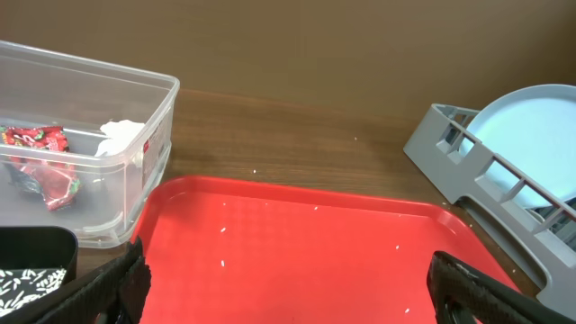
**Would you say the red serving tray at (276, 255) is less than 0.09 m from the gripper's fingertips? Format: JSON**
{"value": false}

